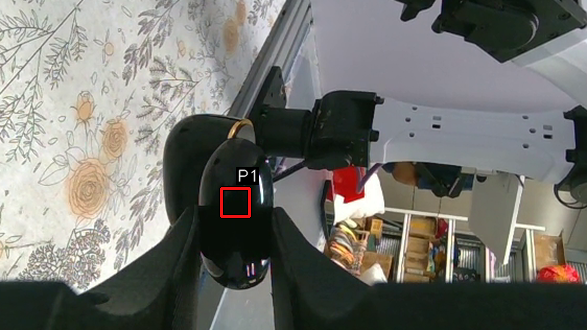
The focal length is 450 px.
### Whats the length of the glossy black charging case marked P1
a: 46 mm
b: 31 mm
a

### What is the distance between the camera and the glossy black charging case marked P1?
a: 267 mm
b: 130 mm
b

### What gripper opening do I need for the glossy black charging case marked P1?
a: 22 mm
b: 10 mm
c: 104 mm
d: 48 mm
a

